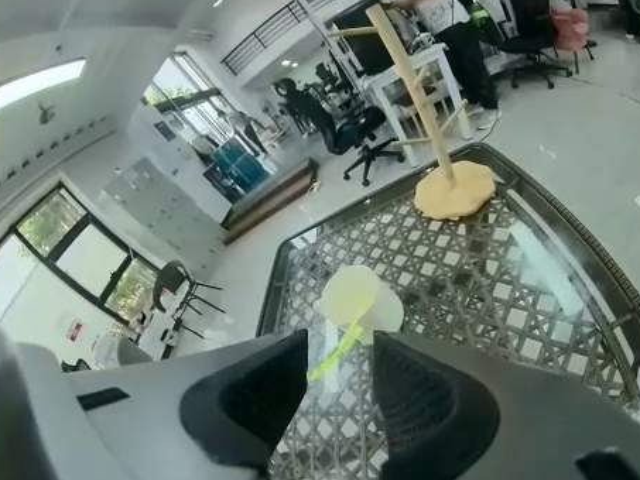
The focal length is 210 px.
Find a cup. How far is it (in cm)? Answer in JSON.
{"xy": [353, 291], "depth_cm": 25.1}
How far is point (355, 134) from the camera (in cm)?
164.3
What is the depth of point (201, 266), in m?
2.470
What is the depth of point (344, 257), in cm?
45.3
